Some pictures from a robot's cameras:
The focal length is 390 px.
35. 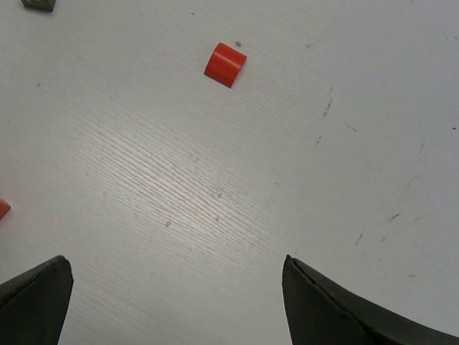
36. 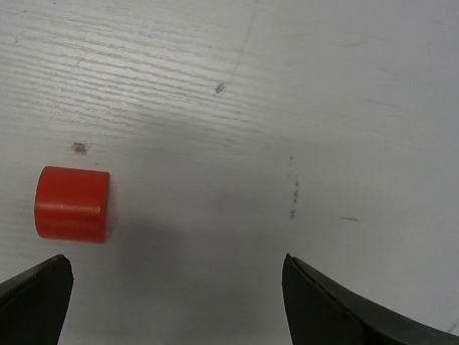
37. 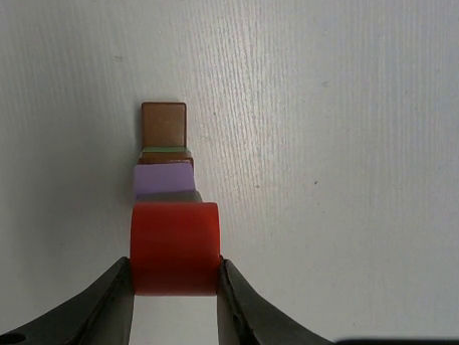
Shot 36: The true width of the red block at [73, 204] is 3.2 cm.
